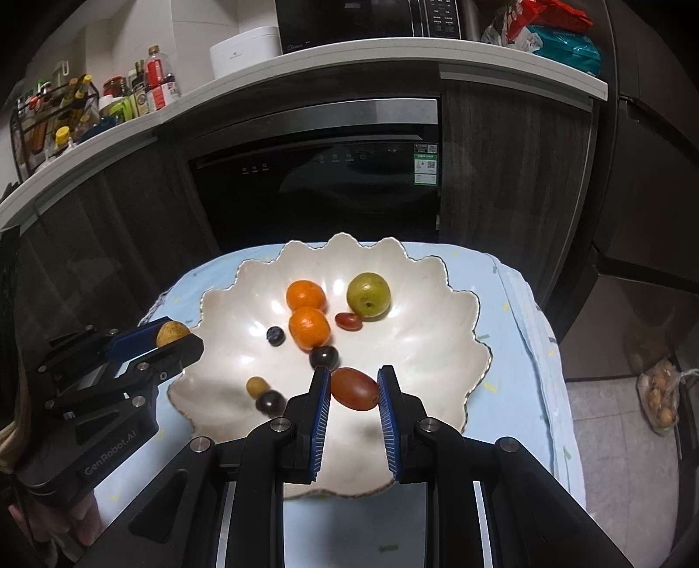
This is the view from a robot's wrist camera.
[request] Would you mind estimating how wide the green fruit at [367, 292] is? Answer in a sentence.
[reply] The physical width of the green fruit at [367, 292] comes out to 1.9 inches.
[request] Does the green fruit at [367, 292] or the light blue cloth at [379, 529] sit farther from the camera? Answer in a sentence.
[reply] In terms of distance to the camera, between the green fruit at [367, 292] and the light blue cloth at [379, 529] the larger belongs to the green fruit.
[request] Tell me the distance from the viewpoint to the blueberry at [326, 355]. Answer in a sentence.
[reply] Measured from the camera, the blueberry at [326, 355] is 9.7 inches away.
